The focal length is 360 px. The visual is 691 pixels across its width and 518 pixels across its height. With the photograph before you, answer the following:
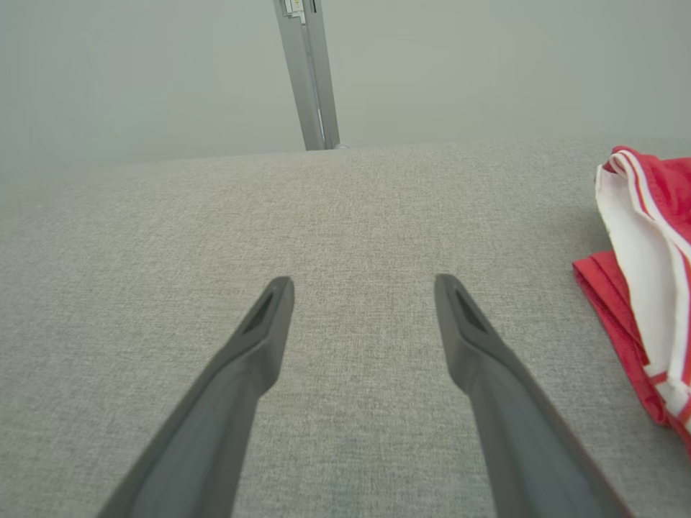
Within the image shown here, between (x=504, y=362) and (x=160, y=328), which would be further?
(x=160, y=328)

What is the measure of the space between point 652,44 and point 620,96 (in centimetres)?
8.2

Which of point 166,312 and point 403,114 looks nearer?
point 166,312

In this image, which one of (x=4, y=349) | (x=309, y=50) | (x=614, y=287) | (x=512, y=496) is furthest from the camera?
(x=309, y=50)

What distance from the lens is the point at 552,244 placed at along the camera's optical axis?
0.23m

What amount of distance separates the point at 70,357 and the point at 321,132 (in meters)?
0.59

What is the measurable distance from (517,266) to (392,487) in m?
0.14

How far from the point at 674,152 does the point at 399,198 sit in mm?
274

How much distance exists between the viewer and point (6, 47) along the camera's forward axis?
64.7cm

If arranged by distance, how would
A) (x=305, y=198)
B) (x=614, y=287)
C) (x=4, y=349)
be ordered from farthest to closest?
1. (x=305, y=198)
2. (x=4, y=349)
3. (x=614, y=287)

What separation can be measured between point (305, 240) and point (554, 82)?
57.7 cm

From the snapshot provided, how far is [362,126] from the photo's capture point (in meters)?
0.69

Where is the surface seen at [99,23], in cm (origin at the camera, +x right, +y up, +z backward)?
(-42.6, 40.9, -60.5)

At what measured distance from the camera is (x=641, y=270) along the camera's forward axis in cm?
16.4

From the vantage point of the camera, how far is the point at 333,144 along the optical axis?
722 millimetres

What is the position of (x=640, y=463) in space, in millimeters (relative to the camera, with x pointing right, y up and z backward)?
(116, -80, -133)

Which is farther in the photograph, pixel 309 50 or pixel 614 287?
pixel 309 50

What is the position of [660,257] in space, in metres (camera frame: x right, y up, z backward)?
(0.148, 0.001, -0.161)

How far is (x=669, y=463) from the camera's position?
0.13m

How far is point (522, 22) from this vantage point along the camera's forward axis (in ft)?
1.76

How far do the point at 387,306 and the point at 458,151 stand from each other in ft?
0.74

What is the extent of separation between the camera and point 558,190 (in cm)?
27.4

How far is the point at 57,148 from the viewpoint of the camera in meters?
0.79
